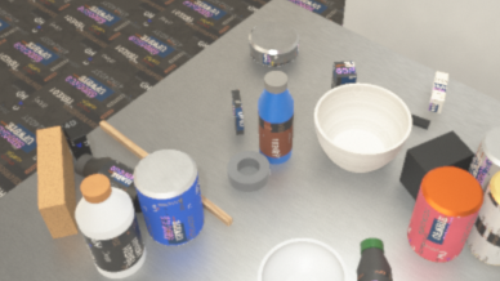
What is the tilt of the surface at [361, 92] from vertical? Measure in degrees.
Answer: 9
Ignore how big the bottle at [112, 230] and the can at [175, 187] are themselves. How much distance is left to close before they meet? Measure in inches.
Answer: 0.5
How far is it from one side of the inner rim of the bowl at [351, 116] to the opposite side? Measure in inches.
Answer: 5.0
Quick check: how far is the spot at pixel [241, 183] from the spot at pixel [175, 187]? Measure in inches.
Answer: 5.4
